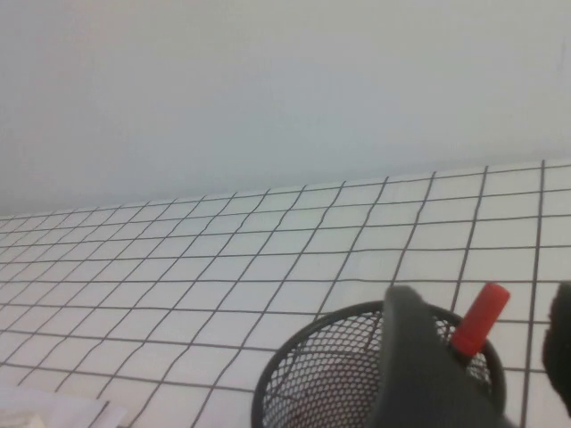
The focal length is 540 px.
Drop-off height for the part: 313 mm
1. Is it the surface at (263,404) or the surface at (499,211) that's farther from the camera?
The surface at (499,211).
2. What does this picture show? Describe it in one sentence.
Dark, blurry gripper fingers are near a small red object and a round black mesh container, with a plain pale wall behind.
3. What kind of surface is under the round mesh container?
A white surface with a grid of dark lines
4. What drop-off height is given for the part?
313 mm
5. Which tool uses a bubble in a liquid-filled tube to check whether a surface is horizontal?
A spirit level
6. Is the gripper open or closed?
The gripper is open.
